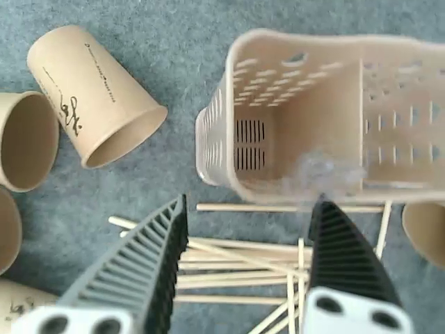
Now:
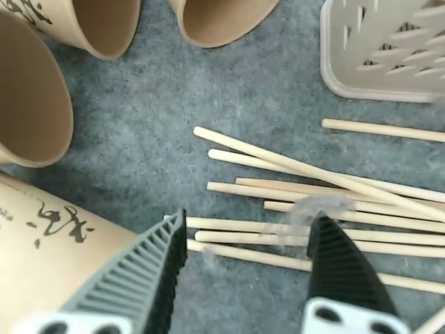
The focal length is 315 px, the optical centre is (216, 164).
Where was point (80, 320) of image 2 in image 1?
on the gripper
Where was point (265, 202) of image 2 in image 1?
hidden
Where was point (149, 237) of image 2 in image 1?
on the gripper
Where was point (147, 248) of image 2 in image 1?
on the gripper
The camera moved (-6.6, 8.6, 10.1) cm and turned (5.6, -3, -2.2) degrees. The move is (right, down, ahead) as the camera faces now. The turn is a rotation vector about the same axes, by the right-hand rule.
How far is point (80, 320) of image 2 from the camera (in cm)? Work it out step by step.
Same point in image 1: it moves with the camera, so can't triangulate
Depth ≈ 7.3 cm
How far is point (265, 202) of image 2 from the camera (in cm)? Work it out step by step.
Same point in image 1: hidden, so can't triangulate
Depth ≈ 17.9 cm
